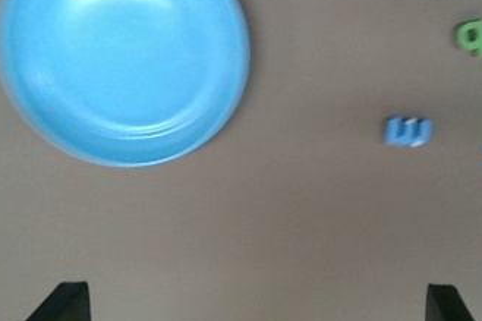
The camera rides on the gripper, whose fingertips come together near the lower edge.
[INFO] the bright blue plastic plate at (123, 43) L/R of the gripper: left
